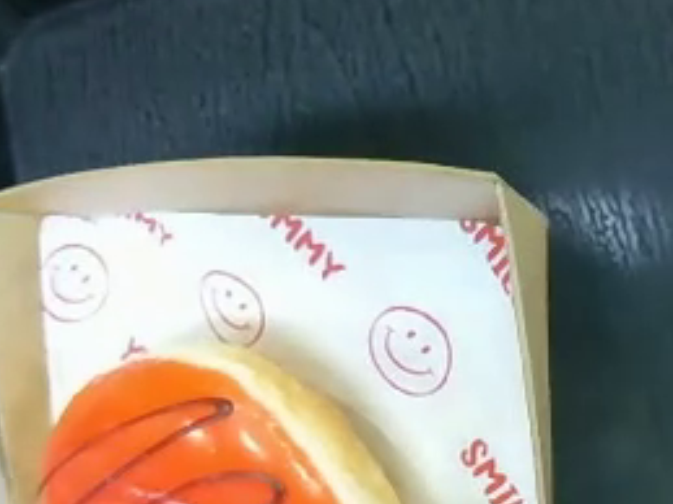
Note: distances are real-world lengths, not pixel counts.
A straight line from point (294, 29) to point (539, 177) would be 0.093 metres long.
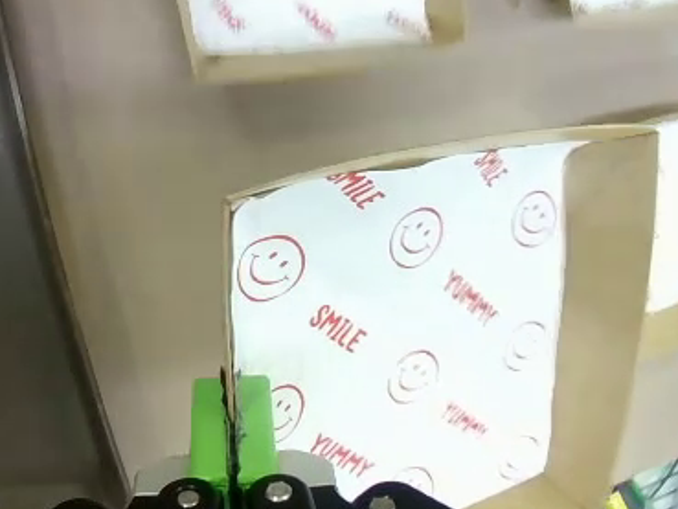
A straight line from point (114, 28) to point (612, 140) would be 0.233 metres long.
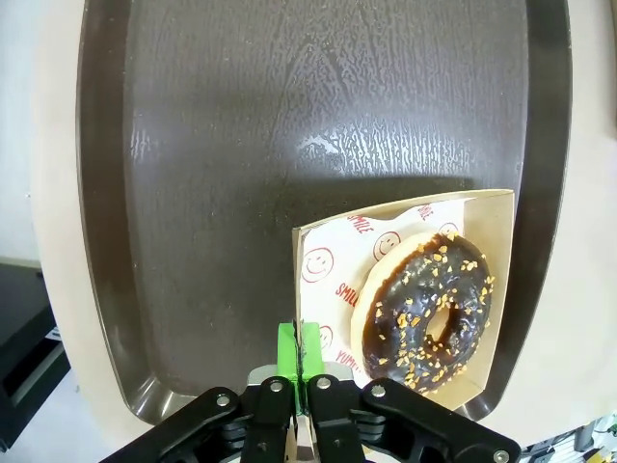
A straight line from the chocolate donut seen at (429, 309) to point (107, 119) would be 0.205 metres long.
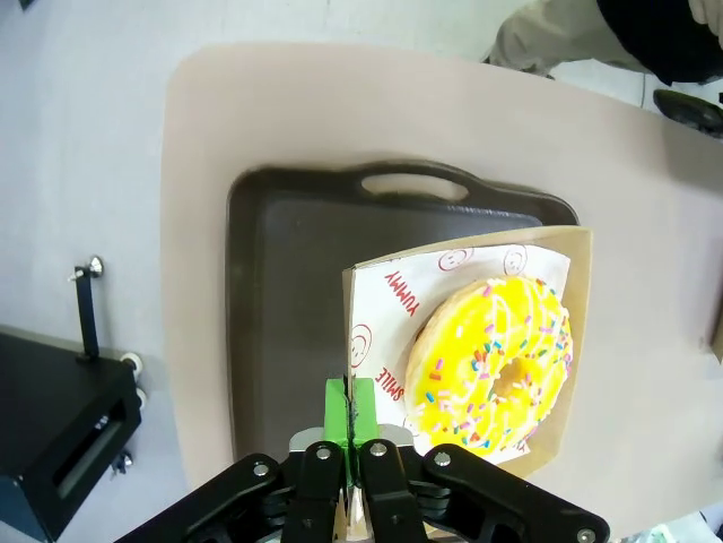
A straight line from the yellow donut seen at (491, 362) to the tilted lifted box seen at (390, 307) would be 0.049 metres long.
